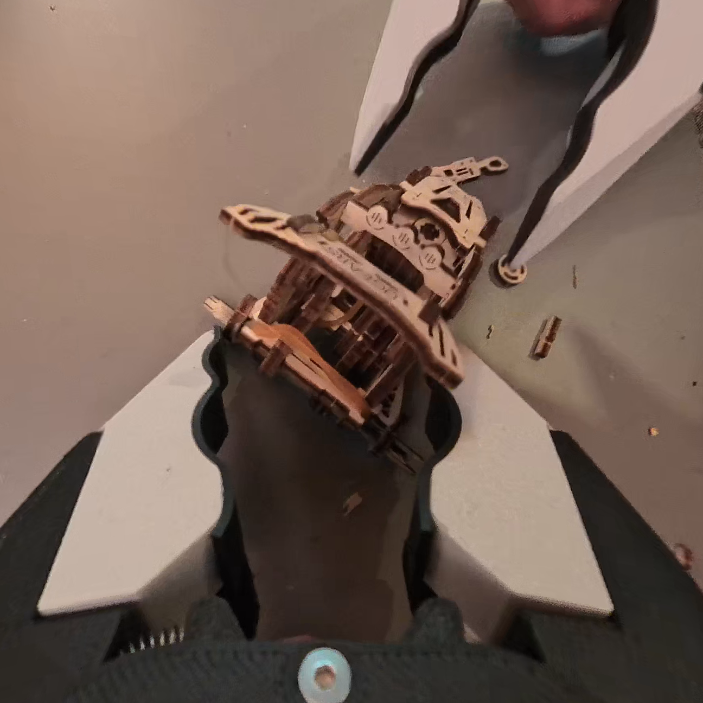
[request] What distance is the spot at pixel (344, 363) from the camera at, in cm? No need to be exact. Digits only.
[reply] 13
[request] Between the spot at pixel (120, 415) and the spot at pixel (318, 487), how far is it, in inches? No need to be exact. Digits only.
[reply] 3
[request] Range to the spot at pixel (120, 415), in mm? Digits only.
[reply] 91
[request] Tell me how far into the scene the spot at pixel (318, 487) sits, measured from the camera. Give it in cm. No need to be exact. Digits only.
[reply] 15
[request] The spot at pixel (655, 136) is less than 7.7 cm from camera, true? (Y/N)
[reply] N
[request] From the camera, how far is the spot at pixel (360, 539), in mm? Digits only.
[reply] 145
